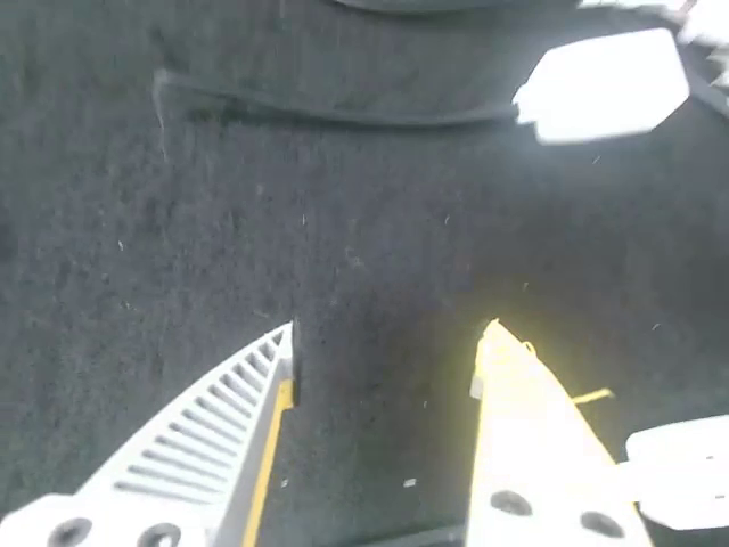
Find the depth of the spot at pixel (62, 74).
18.6cm

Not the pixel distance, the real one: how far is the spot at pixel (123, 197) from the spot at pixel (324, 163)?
7.0cm

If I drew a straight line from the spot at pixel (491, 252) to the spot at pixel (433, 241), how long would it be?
2.2cm

